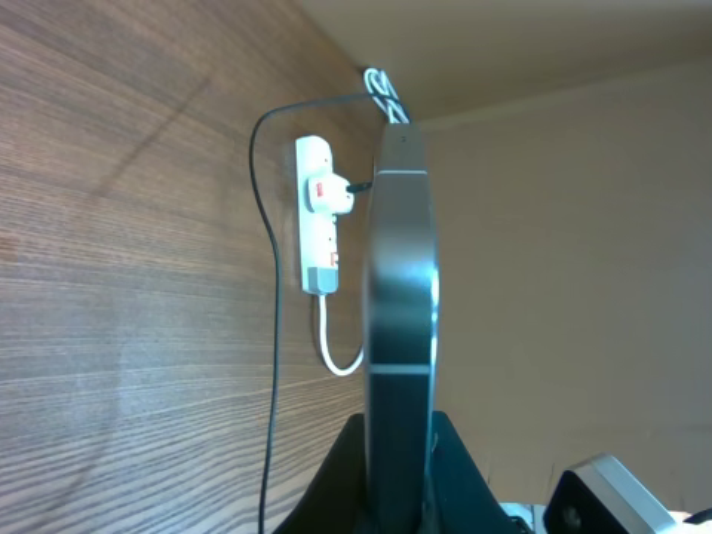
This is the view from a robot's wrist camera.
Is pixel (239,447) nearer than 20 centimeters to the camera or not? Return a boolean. False
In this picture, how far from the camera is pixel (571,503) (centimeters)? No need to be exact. 19 centimeters from the camera.
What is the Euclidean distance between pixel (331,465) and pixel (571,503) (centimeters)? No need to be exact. I'd say 17 centimeters.
